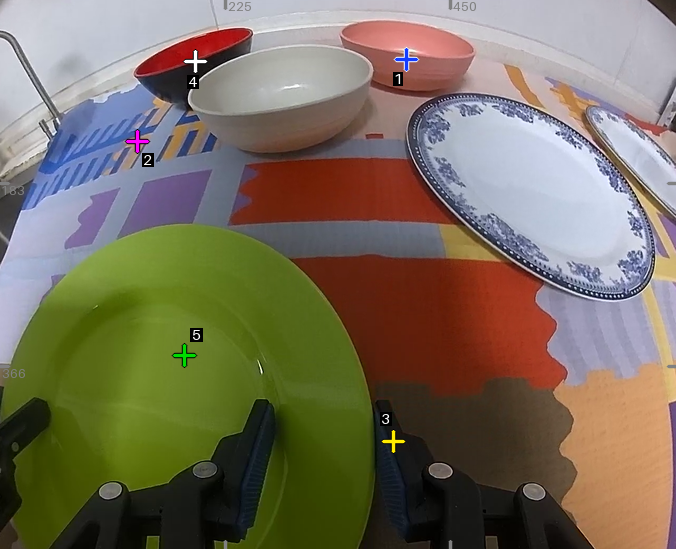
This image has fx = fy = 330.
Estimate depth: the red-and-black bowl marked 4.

Roughly 20.2 cm

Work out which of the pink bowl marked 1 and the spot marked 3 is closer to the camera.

The spot marked 3

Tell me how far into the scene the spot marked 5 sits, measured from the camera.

Roughly 13.0 cm

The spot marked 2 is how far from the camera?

Roughly 25.0 cm

